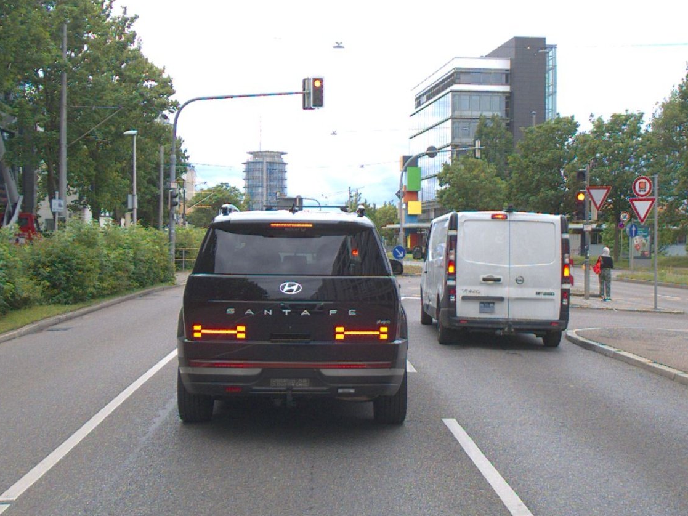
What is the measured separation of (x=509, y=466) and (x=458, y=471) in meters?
0.40

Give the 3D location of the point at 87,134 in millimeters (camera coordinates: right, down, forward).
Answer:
(-12162, -5562, 46849)

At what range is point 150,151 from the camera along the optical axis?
65.1 meters

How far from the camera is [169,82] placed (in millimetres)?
61336

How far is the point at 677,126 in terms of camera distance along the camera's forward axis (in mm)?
66275

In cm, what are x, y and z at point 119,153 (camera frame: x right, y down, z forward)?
(-1216, -541, 5364)

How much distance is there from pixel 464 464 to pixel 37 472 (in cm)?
292

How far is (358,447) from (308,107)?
2565cm

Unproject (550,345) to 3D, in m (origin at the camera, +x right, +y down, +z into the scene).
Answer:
(3.15, 1.26, 15.18)

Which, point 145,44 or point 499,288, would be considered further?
point 145,44

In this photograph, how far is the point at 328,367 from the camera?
7.36 metres

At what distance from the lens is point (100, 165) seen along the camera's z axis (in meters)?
51.7

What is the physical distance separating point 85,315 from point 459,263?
32.0ft

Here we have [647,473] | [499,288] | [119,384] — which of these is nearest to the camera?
[647,473]

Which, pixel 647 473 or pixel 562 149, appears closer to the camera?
pixel 647 473

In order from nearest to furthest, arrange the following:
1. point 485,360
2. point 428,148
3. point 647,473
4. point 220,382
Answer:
point 647,473 < point 220,382 < point 485,360 < point 428,148

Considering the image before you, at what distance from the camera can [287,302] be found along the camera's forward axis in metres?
7.23

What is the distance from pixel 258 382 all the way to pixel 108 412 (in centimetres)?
216

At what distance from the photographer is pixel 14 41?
98.8 ft

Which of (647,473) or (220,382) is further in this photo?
(220,382)

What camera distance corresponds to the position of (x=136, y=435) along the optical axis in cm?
783

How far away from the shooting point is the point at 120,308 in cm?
2279

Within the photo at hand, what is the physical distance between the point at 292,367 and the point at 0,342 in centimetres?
952
